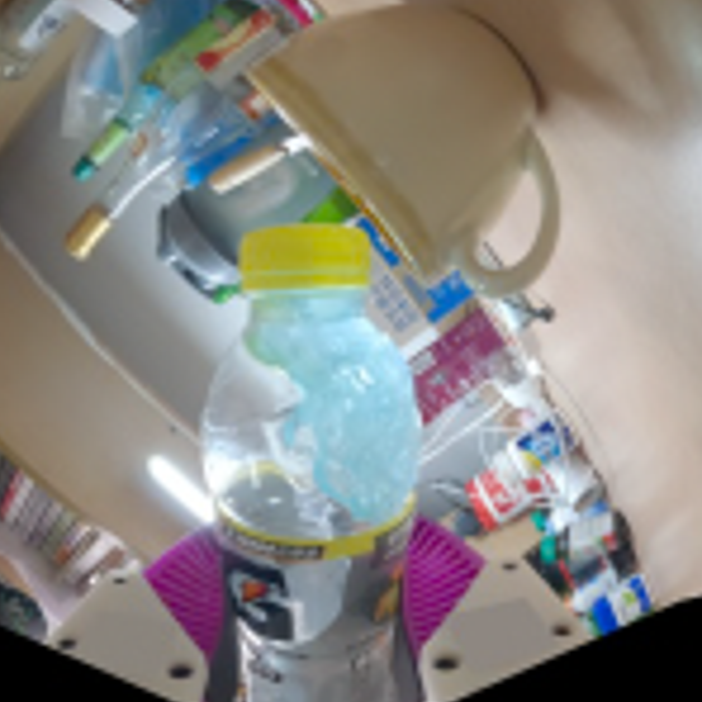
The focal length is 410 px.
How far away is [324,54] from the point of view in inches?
3.12

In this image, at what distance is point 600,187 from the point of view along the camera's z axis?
120 millimetres

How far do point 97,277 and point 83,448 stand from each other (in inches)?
13.47

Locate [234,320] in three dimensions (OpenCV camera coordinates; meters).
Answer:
(-0.191, -0.051, 0.666)

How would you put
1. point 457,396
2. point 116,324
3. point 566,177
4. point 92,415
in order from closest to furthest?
point 566,177
point 92,415
point 457,396
point 116,324

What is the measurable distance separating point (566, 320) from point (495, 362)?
250 millimetres

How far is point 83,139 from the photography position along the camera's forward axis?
0.506 m

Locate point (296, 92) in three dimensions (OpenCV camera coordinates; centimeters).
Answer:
(-1.1, -5.5, 7.6)

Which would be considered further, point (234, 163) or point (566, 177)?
point (234, 163)

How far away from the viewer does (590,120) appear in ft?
0.315

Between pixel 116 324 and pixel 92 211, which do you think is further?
pixel 116 324

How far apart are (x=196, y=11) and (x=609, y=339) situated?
1.381ft

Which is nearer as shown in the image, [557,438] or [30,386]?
[30,386]

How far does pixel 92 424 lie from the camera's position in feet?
1.434

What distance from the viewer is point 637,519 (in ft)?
1.092

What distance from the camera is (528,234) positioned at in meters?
0.222

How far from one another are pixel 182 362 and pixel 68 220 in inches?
12.97

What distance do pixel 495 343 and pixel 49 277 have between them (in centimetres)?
73.6

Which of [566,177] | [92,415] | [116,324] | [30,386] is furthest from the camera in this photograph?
[116,324]

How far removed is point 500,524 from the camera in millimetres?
613

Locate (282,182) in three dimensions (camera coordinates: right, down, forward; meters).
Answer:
(-0.052, -0.132, 0.304)

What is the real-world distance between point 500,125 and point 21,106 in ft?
2.076

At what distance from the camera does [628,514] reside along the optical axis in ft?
1.215
